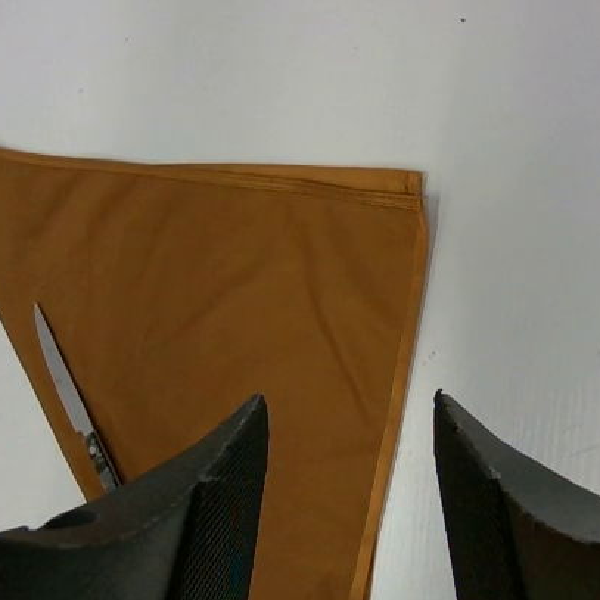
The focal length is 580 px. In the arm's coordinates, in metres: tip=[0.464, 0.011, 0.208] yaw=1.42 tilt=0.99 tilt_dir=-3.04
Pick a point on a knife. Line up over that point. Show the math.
Knife: at (59, 373)
Where the gripper would land: (475, 378)
Gap right in the image: about -0.321 m
Gap up in the image: about 0.004 m
Image right, in the arm's axes = (cos(yaw), sin(yaw)) = (cos(1.42), sin(1.42)) = (0.150, 0.989)
Image up, in the arm's axes = (-sin(yaw), cos(yaw)) = (-0.989, 0.150)
Move = gap right * image right + gap up * image up = -0.321 * (0.150, 0.989) + 0.004 * (-0.989, 0.150) = (-0.052, -0.317) m
New position = tip + move = (0.464, 0.011) + (-0.052, -0.317) = (0.412, -0.306) m
Distance to move = sqrt((-0.052)^2 + (-0.317)^2) = 0.321 m
Already lined up (within 0.02 m)? 0.321 >= 0.02, so no
